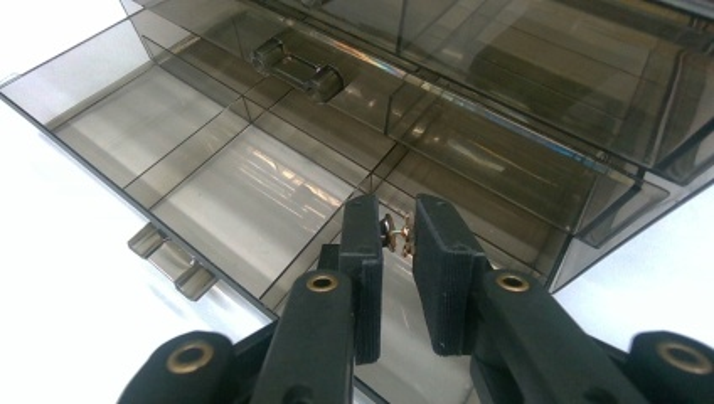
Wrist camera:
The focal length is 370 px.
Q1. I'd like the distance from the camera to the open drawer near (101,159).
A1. 16.7 cm.

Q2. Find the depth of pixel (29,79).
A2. 15.5 cm.

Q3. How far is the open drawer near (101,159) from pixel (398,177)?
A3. 13.6 cm.

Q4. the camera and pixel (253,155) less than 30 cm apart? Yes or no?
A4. Yes.

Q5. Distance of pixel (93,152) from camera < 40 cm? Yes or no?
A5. Yes.

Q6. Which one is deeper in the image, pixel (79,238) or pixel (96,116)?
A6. Pixel (96,116).

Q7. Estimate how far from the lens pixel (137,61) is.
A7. 19.3 cm.

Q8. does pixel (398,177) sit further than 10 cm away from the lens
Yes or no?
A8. Yes.

